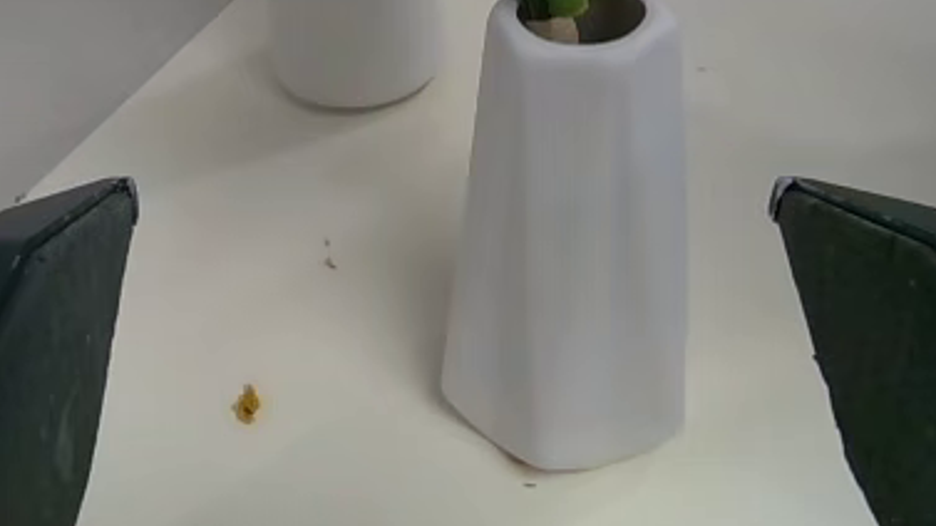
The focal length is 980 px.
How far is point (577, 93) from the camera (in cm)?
22.2
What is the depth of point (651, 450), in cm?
29.8
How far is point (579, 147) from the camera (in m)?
0.229
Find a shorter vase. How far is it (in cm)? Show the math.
Pixel: (569, 296)
Edges: (465, 219), (686, 226)
Size in the image = √((686 - 465)² + (226 - 219)²) = 221 px
Real size ≈ 5.7 cm
Depth = focal length × real size / size in the image = 980 × 5.7 / 221 = 25.3 cm
